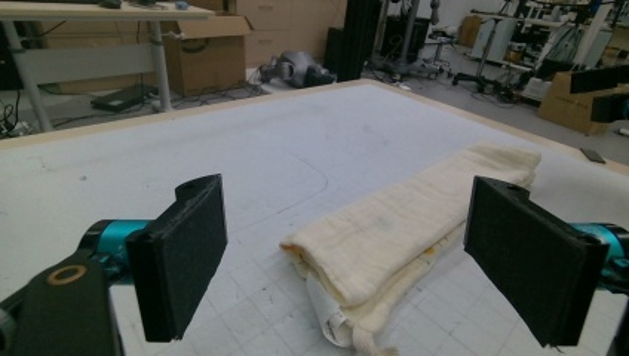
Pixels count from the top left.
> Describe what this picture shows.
A folded cream cloth lies on a white table between two black gripper fingers, with cardboard boxes, cables and equipment in the room behind.
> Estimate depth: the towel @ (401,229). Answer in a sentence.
The camera is 0.242 m from the towel @ (401,229).
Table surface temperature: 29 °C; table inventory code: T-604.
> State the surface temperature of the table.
29 °C
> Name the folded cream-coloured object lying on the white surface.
A folded towel or cloth.
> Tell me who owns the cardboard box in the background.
The photo can't tell me that.
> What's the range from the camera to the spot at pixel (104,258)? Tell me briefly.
Approximately 0.071 m.
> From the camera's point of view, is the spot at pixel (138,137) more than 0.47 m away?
no
